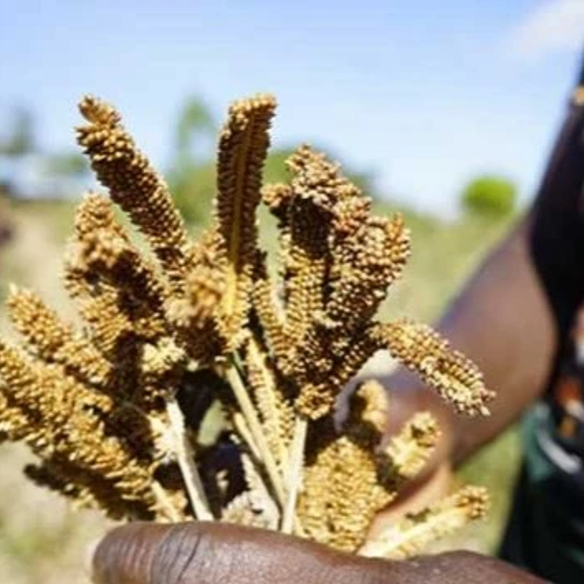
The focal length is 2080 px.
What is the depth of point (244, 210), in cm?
74.7
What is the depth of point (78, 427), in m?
0.756
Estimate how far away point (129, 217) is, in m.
0.742
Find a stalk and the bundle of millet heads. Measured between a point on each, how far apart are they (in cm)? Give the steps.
Stalk: at (255, 430), depth: about 77.2 cm
Bundle of millet heads: at (214, 354), depth: about 75.7 cm
Gap across the image: about 3.2 cm
Depth gap = 77.2 - 75.7 = 1.5 cm
Distance = sqrt(gap across the image^2 + depth gap^2) = sqrt(3.2^2 + 1.5^2) = 3.5 cm
